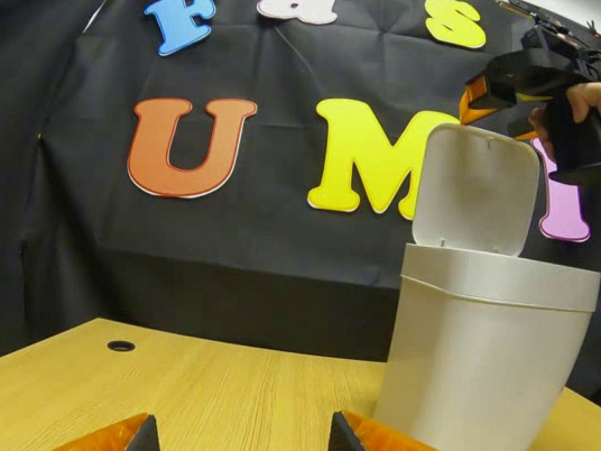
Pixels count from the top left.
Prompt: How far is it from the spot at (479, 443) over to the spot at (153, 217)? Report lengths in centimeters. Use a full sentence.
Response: The spot at (153, 217) lies at a distance from the spot at (479, 443) of about 75.3 cm.

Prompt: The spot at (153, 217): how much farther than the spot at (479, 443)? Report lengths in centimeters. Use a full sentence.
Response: Taking the spot at (479, 443) as the reference, the spot at (153, 217) is farther away by 47.7 cm.

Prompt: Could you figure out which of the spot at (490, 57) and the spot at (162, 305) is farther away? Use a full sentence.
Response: Comparing the spot at (490, 57) with the spot at (162, 305), the object at greater depth is the spot at (490, 57).

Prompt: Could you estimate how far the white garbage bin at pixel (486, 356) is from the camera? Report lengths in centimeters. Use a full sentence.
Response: From the lens, the white garbage bin at pixel (486, 356) is about 26.9 cm away.

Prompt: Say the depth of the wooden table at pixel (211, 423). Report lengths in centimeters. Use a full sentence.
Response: The wooden table at pixel (211, 423) has a depth from the camera of 37.3 cm.

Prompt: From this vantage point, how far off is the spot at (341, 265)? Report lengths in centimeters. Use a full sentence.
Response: The spot at (341, 265) is at a depth of 75.9 cm.

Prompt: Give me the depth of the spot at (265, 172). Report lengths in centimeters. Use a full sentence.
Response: The spot at (265, 172) lies at roughly 78.7 cm from the camera.

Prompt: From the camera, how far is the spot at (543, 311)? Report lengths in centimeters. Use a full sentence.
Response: The camera depth at the spot at (543, 311) is 26.7 cm.

